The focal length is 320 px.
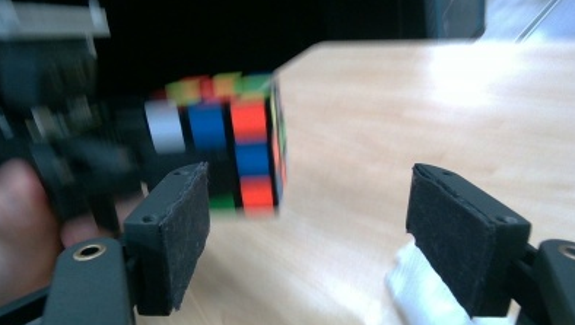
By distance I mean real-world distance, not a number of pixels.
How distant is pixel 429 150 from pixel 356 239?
121mm

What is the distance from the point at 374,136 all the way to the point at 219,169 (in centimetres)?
24.7

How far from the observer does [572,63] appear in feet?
1.11

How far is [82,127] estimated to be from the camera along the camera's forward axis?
16.8cm

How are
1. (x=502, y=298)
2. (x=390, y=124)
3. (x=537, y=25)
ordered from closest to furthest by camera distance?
(x=502, y=298) < (x=390, y=124) < (x=537, y=25)

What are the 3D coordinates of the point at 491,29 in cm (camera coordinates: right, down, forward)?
(120.6, -78.7, 189.3)

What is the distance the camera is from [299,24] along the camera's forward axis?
1333mm

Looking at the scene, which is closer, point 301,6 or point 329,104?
point 329,104

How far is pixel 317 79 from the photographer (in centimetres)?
52.3

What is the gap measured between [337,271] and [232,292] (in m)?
0.09

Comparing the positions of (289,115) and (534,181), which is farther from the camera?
(289,115)

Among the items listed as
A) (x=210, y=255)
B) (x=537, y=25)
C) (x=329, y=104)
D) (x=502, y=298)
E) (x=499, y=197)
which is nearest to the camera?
(x=502, y=298)

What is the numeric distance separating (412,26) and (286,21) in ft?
1.74

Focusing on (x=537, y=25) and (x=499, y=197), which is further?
(x=537, y=25)

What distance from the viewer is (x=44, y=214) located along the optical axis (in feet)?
0.47

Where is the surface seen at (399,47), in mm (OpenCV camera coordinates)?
(180, -186, 515)

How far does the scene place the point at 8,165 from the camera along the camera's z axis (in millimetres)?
143

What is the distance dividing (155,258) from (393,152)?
0.29 m

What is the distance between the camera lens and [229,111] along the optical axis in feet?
0.45

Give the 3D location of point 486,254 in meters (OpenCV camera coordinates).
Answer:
(0.043, 0.020, 0.069)

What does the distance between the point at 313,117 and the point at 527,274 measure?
0.37 metres

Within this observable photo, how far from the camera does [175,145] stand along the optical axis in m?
0.14

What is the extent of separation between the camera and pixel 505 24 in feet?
6.17
